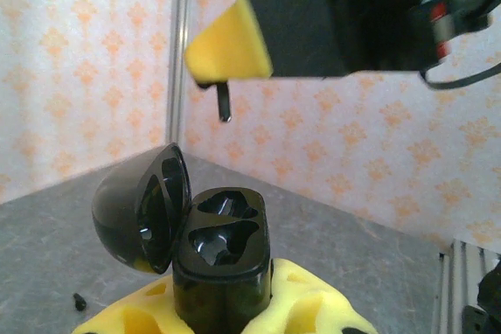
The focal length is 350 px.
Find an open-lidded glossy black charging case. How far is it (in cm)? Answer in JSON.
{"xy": [149, 224], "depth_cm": 6.8}
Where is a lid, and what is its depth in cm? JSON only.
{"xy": [142, 199], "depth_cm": 6.8}
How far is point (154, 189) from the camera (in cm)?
7.5
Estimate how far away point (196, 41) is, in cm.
15.3
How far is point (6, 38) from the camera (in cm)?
58.1
